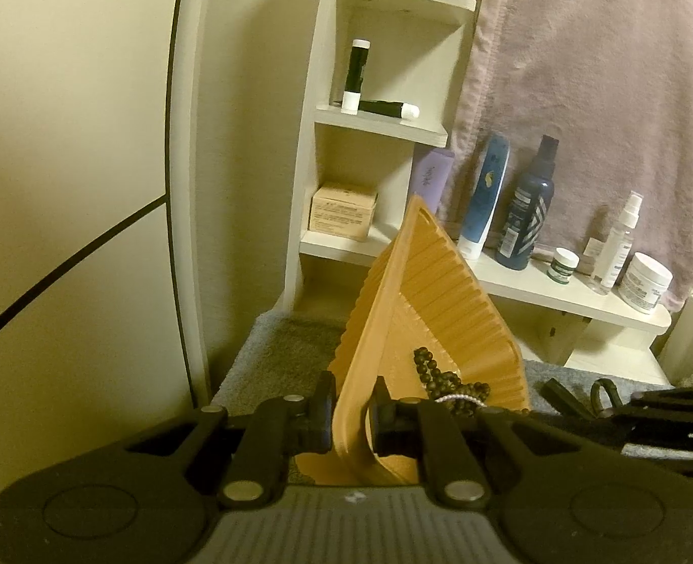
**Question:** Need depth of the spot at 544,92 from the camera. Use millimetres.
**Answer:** 328

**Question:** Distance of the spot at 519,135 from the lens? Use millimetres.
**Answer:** 358

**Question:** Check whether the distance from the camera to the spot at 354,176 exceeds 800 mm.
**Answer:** no

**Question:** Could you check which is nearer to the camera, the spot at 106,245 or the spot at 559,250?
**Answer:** spot at 106,245

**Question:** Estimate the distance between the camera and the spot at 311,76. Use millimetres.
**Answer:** 292

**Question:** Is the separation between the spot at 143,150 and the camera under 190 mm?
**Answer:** no

